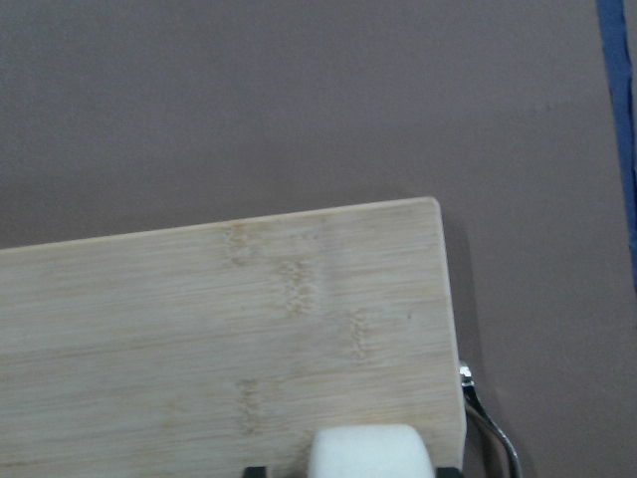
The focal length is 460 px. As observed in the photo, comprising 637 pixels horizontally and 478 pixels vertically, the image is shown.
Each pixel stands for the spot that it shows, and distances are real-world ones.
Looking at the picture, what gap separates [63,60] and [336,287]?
13.1cm

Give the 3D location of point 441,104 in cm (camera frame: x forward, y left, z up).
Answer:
(17.0, -4.5, 5.1)

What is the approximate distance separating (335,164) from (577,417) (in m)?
0.129

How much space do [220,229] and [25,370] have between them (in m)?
0.080

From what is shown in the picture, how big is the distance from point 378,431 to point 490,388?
5.2 cm

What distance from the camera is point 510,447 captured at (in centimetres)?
16.3

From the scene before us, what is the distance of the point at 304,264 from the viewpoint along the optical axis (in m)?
0.152

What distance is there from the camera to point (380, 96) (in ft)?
0.558

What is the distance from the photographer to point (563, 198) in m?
0.171

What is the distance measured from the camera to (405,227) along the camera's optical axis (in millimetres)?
151

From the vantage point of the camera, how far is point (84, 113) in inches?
6.69

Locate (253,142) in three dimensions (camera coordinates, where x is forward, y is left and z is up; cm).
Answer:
(17.0, 2.4, 3.6)

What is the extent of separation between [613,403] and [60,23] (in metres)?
0.248

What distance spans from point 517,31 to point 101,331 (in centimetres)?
18.1

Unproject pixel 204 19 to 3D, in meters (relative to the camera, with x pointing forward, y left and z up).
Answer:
(0.170, 0.042, 0.082)

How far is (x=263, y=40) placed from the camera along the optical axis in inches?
6.69

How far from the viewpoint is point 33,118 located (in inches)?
6.69

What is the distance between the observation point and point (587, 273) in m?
0.171
